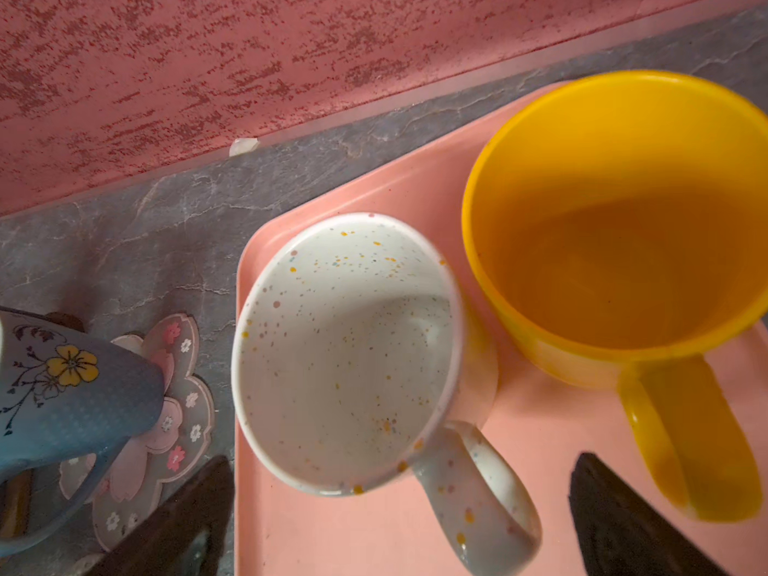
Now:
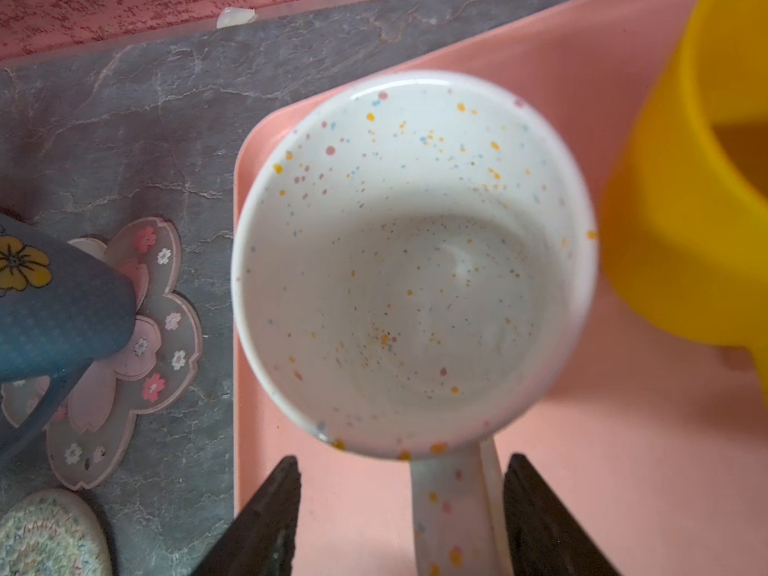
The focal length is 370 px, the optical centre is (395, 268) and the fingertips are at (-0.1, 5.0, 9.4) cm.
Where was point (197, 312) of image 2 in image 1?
[211, 391]
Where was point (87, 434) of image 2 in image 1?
[124, 503]
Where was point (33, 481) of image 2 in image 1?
[81, 548]
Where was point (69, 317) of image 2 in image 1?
[110, 403]
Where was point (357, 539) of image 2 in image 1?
out of view
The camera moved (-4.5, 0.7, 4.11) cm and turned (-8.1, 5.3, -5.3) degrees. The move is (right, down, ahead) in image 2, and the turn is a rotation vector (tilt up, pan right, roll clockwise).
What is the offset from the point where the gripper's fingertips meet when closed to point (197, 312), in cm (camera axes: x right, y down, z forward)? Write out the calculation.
Match in image 1: (211, 391)
Lens distortion: small
Corrected for the turn = (211, 391) rotated by (8.1, -5.3, 5.3) degrees = (165, 321)
Disparity in x = 165 − 197 = -32 px
Pixels from centre = 165 − 395 = -230 px
Depth = (focal length × move right − pixels from centre × move ahead) ÷ disparity = (370 × (-4.5) − (-230) × 4.11) ÷ (-32) = (-1665 − (-945.3)) ÷ (-32) = -719.7 ÷ (-32) = 22.5 cm
Right of the camera ≈ -12.0 cm
Down from the camera ≈ 2.5 cm
Offset = (right, down, depth) − fingertips = (-12.0, 2.5, 22.5) − (-0.1, 5.0, 9.4) = (-11.9, -2.5, 13.1) cm
If I closed now, would that point be between the fingertips? no
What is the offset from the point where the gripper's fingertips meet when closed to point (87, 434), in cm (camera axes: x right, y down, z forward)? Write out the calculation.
Match in image 1: (124, 503)
Lens distortion: small
Corrected for the turn = (124, 503) rotated by (8.1, -5.3, 5.3) degrees = (72, 423)
Disparity in x = 72 − 87 = -15 px
Pixels from centre = 72 − 395 = -323 px
Depth = (focal length × move right − pixels from centre × move ahead) ÷ disparity = (370 × (-4.5) − (-323) × 4.11) ÷ (-15) = (-1665 − (-1327.53)) ÷ (-15) = -337.47 ÷ (-15) = 22.5 cm
Right of the camera ≈ -18.8 cm
Down from the camera ≈ 9.4 cm
Offset = (right, down, depth) − fingertips = (-18.8, 9.4, 22.5) − (-0.1, 5.0, 9.4) = (-18.7, 4.4, 13.1) cm
If I closed now, would that point be between the fingertips? no
